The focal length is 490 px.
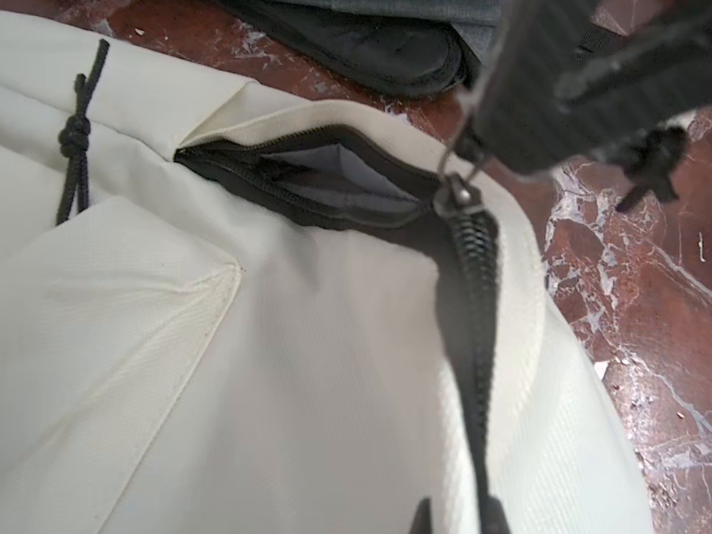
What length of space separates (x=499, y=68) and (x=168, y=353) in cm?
14.6

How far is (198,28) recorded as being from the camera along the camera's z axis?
0.319 metres

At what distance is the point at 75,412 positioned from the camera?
0.178 metres

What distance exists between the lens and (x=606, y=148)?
8.2 centimetres

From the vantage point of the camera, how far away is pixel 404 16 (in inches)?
11.88

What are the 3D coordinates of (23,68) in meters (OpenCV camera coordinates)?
(-0.141, -0.083, 0.251)

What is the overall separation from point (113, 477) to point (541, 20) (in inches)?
6.72

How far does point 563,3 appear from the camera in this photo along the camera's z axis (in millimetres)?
69

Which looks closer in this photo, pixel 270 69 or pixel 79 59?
pixel 79 59

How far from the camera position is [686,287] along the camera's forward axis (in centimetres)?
23.7

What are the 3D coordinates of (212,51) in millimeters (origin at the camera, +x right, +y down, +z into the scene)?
(-80, -120, 311)

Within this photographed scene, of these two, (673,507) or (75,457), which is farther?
(673,507)

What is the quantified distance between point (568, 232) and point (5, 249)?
0.244 meters

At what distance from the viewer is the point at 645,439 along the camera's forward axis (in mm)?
210

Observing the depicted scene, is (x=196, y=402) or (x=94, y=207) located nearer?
(x=196, y=402)

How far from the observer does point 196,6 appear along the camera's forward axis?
1.072ft

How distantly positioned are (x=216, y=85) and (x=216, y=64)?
92 mm
